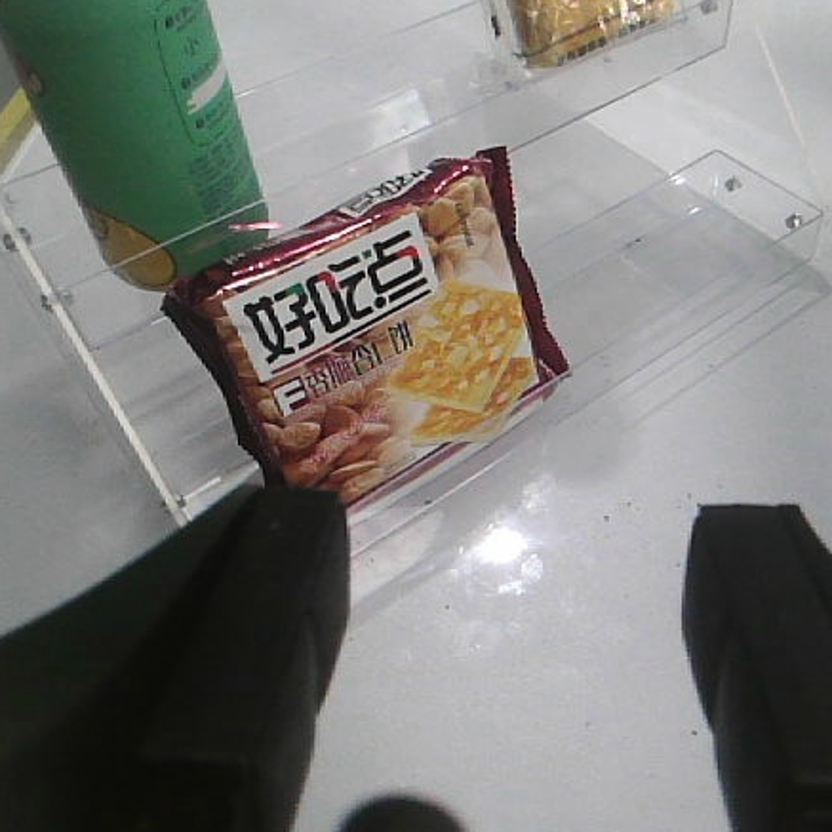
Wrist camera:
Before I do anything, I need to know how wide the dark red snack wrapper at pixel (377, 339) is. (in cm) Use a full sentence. The real-world width of the dark red snack wrapper at pixel (377, 339) is close to 13.4 cm.
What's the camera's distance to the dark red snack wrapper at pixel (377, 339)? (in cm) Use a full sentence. The dark red snack wrapper at pixel (377, 339) lies at roughly 35.7 cm from the camera.
